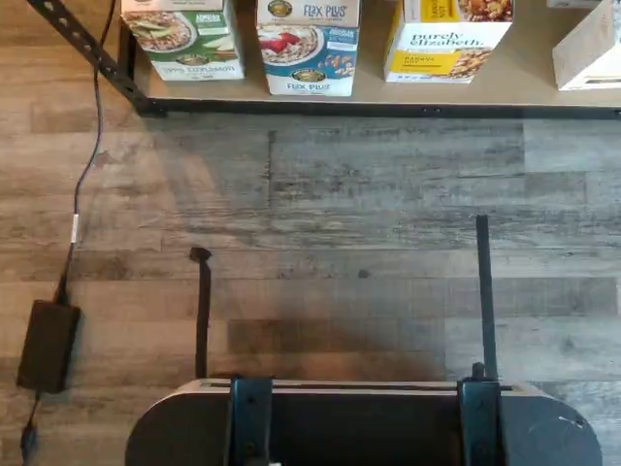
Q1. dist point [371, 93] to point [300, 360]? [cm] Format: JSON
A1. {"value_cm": 43.7}

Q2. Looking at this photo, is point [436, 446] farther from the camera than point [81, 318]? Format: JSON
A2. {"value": false}

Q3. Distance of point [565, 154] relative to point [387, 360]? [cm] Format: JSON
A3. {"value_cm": 44.6}

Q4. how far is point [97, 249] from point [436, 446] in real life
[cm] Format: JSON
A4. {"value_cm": 63.7}

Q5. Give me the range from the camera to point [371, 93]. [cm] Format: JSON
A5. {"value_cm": 90.4}

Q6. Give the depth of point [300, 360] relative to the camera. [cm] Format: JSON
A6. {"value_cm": 94.8}

